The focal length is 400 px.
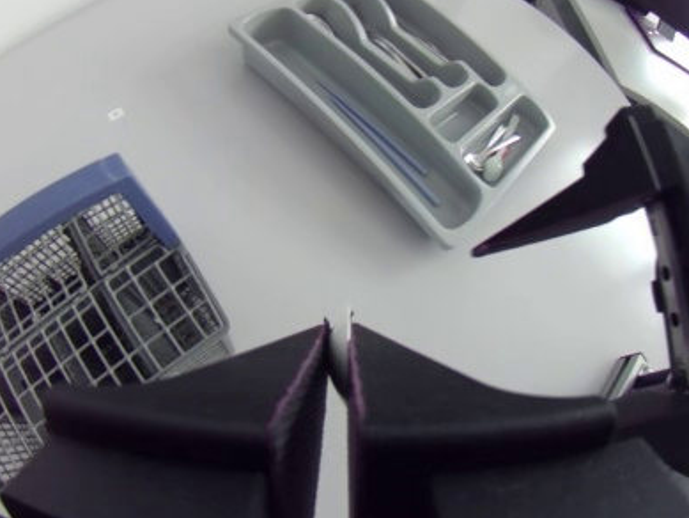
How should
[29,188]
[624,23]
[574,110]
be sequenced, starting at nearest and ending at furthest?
1. [29,188]
2. [574,110]
3. [624,23]

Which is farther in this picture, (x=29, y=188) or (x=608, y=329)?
(x=608, y=329)

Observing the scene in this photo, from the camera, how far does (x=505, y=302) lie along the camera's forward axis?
40.6cm

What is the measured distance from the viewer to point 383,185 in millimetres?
416

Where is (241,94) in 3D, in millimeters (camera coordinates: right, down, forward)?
(-122, -191, 433)

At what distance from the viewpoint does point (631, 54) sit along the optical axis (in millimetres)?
734

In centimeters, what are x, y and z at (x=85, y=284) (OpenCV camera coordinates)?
(-16.2, 1.9, 21.5)

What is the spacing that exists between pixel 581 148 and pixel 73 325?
2.168ft

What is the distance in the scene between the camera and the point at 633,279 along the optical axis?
46.0 cm

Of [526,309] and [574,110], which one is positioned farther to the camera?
[574,110]

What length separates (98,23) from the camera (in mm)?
435

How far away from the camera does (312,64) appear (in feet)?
1.52

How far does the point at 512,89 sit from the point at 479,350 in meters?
0.34

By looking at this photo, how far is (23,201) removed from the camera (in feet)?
0.43

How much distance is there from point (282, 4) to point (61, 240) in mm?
383

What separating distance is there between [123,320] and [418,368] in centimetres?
21.0

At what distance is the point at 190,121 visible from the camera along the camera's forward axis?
40.7cm

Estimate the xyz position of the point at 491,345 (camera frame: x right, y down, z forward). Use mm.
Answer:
(150, 90, 386)

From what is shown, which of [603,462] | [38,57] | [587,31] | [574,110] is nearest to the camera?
[603,462]

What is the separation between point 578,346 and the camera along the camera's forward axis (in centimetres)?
40.6

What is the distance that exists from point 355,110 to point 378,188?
10.6 centimetres

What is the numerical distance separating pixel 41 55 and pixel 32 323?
0.45 metres

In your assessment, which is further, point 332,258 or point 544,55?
point 544,55
